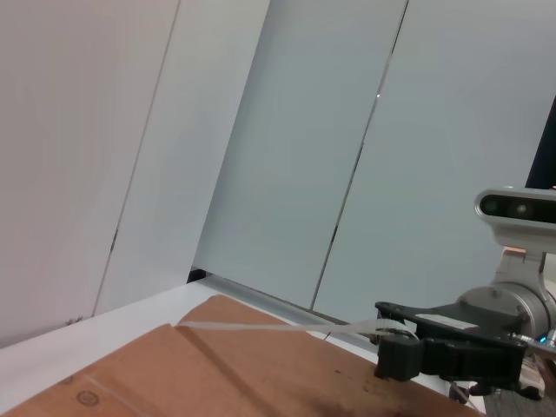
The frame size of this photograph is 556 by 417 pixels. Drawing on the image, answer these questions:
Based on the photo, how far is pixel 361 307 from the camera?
1.290 metres

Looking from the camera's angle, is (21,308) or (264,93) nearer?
(21,308)

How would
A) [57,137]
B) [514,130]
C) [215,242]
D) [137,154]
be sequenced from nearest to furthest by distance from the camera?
[57,137], [137,154], [514,130], [215,242]

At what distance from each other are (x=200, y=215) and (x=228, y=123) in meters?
0.239

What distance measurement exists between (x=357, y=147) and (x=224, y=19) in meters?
0.423

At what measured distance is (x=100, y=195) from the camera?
92.6cm

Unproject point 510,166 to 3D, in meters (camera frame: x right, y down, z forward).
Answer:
(0.524, -0.098, 1.175)

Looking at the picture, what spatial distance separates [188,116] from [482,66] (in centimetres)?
65.7

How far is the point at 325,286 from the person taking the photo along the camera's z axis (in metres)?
1.319

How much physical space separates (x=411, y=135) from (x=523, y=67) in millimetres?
271

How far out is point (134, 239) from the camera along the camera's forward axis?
1076mm

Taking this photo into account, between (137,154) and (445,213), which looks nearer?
(137,154)

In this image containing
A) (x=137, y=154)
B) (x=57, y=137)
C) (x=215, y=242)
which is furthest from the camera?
(x=215, y=242)

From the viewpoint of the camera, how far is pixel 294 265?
4.406 feet

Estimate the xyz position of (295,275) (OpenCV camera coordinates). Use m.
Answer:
(0.060, 0.165, 1.344)

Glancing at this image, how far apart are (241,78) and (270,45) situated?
0.384 ft

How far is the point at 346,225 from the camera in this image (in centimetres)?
129.2

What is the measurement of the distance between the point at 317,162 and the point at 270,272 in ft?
1.015

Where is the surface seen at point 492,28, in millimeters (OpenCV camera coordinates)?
(482, -401, 1171)

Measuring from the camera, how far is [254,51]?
1337 millimetres

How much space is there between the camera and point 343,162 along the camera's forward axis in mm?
1287

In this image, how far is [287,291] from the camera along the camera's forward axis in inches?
53.33
